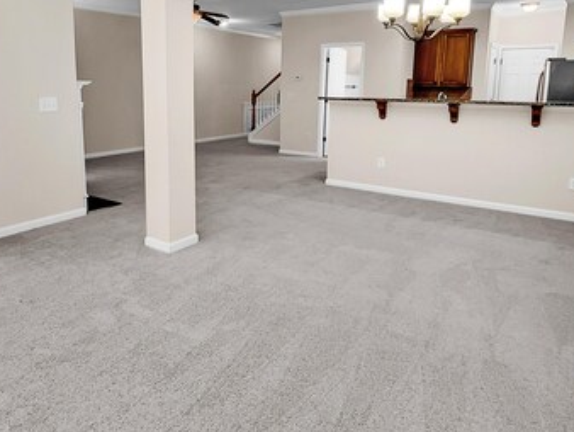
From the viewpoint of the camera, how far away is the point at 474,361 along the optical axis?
2313 mm

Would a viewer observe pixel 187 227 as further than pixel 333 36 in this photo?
No

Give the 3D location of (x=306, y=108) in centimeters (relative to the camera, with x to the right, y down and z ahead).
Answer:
(32, -210, 810)

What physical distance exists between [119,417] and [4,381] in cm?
60

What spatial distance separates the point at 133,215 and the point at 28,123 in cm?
131

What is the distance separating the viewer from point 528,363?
2323mm

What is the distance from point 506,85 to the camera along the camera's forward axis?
8398 mm

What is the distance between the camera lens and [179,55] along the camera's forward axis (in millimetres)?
3139

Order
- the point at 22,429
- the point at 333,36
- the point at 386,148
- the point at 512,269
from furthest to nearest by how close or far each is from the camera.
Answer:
the point at 333,36 → the point at 386,148 → the point at 512,269 → the point at 22,429

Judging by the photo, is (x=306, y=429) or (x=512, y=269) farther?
(x=512, y=269)

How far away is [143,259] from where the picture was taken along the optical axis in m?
3.27

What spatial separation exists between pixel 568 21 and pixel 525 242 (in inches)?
193

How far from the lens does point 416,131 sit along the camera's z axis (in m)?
5.34

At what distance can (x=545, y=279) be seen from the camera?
10.8 feet

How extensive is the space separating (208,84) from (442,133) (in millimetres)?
5866

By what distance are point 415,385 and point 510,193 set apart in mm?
3570

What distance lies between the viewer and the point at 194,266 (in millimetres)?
3195

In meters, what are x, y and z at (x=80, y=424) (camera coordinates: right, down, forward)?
(-0.82, 0.79, 1.74)

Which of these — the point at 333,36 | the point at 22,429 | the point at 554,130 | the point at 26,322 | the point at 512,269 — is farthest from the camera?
the point at 333,36

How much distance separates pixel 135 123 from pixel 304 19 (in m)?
3.85

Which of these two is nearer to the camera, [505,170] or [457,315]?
[457,315]

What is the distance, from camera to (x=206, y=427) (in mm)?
1778

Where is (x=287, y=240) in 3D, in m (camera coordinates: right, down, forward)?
(-0.02, 0.18, 3.81)
